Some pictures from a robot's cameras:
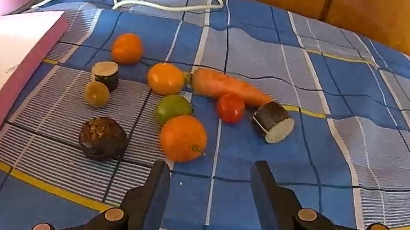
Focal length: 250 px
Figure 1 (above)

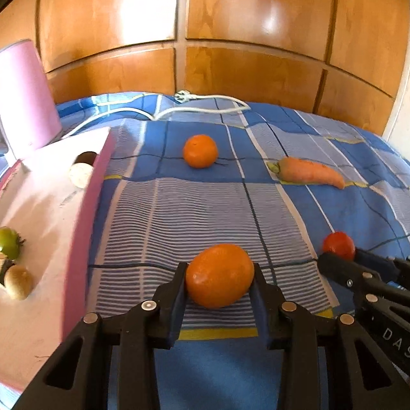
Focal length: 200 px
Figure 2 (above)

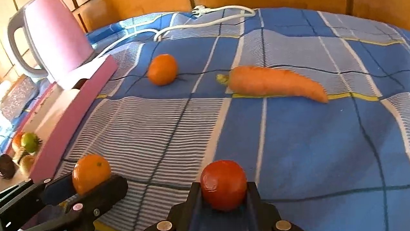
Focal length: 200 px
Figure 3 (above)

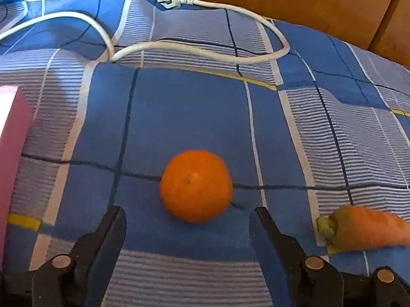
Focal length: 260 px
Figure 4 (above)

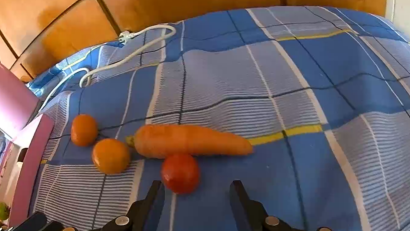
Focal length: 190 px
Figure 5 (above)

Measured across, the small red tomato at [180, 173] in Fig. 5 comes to 2.9 centimeters.
